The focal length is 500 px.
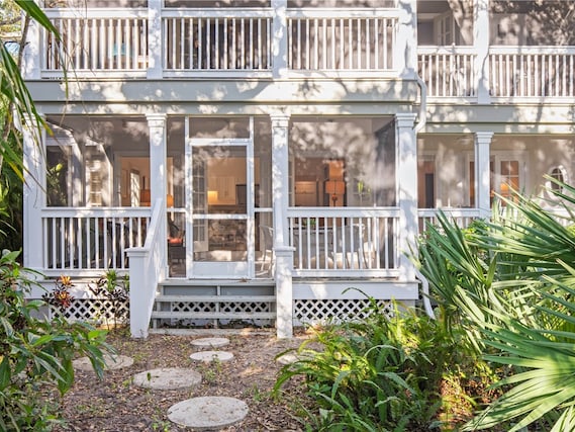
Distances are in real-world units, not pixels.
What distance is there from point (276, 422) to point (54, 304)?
13.5ft

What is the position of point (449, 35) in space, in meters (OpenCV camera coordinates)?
(3.44, -3.82, 10.56)

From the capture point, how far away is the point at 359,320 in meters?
5.67

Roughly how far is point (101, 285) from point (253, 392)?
356 cm

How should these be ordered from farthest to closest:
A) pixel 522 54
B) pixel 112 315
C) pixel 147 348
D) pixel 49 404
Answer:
pixel 522 54, pixel 112 315, pixel 147 348, pixel 49 404

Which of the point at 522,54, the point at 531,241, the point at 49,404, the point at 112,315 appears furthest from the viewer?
the point at 522,54

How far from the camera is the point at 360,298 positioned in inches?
278

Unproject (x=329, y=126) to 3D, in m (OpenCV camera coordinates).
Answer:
(0.87, -1.83, 10.27)

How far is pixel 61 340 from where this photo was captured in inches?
95.1

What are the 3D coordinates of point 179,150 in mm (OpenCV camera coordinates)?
(-2115, -1286, 9862)

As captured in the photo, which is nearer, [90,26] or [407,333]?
[407,333]

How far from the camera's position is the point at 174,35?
24.6 feet

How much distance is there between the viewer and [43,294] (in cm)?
697

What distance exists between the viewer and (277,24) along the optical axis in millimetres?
7295

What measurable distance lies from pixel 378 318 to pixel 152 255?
350cm

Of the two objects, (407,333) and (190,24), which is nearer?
(407,333)

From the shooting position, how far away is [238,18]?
24.9ft

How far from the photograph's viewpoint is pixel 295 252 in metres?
7.81

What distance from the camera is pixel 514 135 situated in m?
9.07

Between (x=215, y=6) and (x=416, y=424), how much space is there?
8487 millimetres

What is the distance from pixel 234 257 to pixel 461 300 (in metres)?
5.40

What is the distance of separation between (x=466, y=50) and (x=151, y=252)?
6.38 metres

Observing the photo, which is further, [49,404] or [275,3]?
[275,3]
